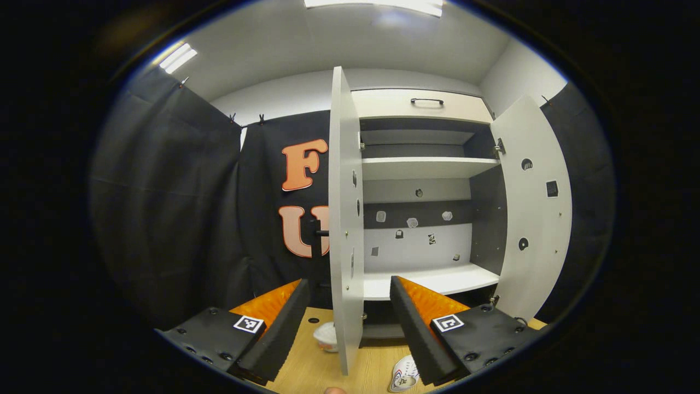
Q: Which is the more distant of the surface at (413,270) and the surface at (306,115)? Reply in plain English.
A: Seen from the camera, of the surface at (413,270) and the surface at (306,115) the further one is the surface at (306,115).
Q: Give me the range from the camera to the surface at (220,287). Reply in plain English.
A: The distance between the lens and the surface at (220,287) is 61.9 centimeters.
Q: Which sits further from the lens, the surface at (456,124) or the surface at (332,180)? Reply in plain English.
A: From the camera's viewpoint, the farther of the surface at (332,180) and the surface at (456,124) is the surface at (456,124).
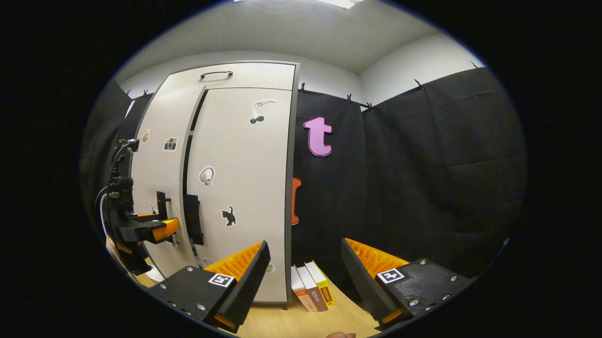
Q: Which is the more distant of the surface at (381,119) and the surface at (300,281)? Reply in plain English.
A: Seen from the camera, of the surface at (381,119) and the surface at (300,281) the further one is the surface at (381,119).
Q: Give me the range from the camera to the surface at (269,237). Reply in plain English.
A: The distance between the lens and the surface at (269,237) is 32.4 centimeters.
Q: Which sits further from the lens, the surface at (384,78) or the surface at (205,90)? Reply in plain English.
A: From the camera's viewpoint, the farther of the surface at (205,90) and the surface at (384,78) is the surface at (384,78).
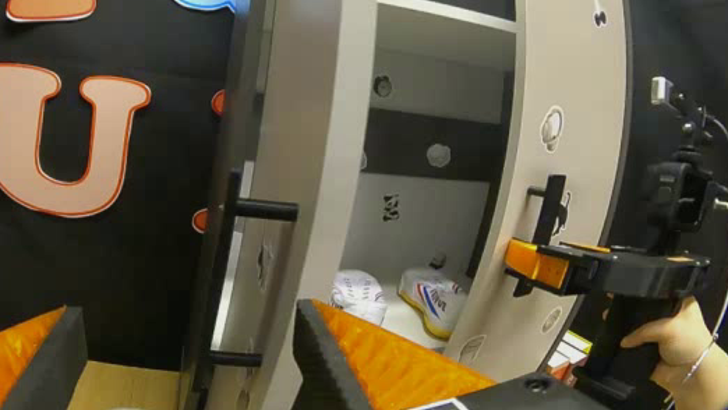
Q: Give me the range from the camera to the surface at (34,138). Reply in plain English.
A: The distance between the lens and the surface at (34,138) is 60.5 centimeters.
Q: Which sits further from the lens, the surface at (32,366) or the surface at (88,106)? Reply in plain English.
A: From the camera's viewpoint, the farther of the surface at (88,106) and the surface at (32,366) is the surface at (88,106).
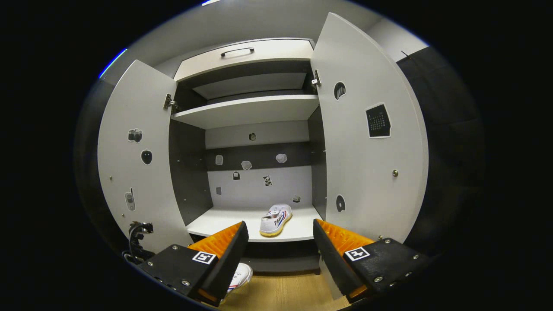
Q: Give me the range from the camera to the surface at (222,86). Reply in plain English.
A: The distance between the lens and the surface at (222,86) is 47.7 centimeters.
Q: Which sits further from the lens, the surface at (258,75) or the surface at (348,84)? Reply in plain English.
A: From the camera's viewpoint, the farther of the surface at (348,84) and the surface at (258,75) is the surface at (258,75).
